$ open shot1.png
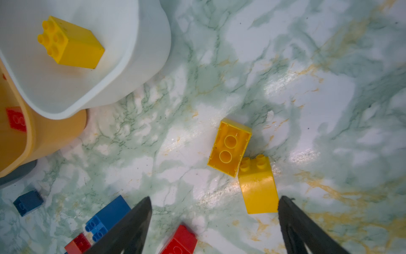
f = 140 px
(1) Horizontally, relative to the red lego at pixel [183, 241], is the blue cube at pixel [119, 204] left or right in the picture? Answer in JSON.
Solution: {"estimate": "left"}
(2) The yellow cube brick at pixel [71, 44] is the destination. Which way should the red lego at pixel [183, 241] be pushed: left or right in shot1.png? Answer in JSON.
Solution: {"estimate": "left"}
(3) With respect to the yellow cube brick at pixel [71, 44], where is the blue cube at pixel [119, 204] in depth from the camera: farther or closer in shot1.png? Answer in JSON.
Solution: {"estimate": "farther"}
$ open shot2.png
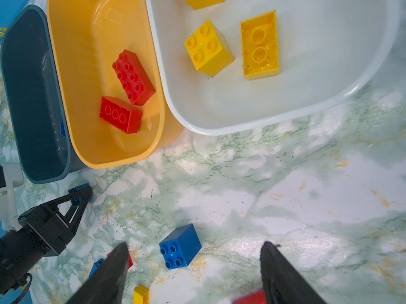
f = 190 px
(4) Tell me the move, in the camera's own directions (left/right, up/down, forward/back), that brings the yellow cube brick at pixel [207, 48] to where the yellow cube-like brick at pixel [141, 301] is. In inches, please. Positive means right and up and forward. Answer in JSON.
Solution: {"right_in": -3.8, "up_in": -12.5, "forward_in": 4.9}
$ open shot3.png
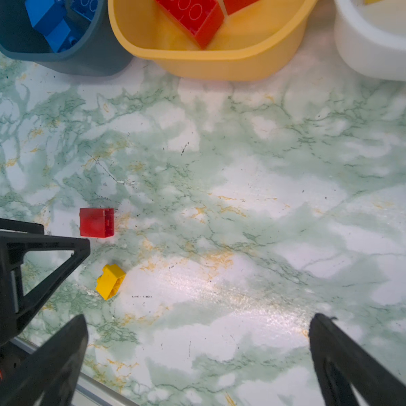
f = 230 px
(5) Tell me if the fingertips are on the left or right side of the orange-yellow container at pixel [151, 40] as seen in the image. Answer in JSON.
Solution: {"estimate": "right"}
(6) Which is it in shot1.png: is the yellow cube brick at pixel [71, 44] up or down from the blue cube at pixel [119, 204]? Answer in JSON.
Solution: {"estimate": "up"}
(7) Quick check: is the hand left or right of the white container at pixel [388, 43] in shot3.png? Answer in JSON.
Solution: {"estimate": "left"}
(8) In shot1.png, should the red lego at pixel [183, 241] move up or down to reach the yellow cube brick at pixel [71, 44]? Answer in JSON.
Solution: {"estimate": "up"}
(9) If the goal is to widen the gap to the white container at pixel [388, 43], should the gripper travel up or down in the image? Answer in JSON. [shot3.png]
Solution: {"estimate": "down"}
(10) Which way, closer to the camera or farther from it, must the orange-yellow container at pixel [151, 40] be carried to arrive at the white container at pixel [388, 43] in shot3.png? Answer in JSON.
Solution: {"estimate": "closer"}
